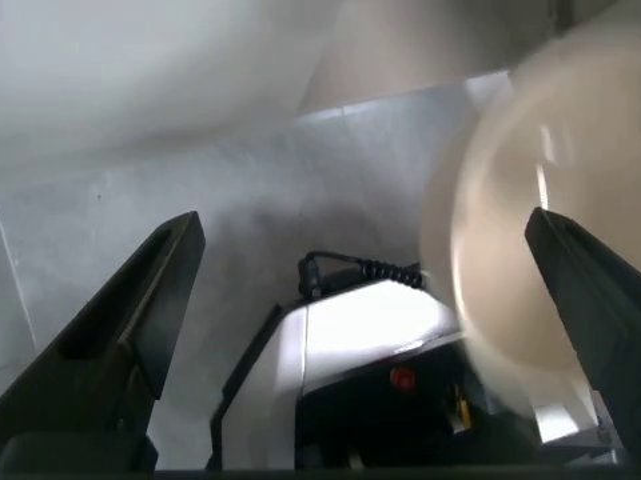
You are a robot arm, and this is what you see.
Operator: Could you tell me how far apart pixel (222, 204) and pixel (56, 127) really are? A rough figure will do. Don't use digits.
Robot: Three hundred twenty-four millimetres
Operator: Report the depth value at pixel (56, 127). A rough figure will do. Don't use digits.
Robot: Three hundred seventy-nine millimetres
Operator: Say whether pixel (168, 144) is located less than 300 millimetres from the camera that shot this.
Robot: No
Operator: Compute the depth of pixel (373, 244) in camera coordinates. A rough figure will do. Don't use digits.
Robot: Seven hundred forty-two millimetres
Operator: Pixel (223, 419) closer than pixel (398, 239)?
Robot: Yes
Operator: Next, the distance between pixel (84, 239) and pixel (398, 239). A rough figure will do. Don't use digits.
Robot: Four hundred ninety-three millimetres
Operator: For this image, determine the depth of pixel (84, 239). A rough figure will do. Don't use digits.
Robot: Six hundred forty-eight millimetres
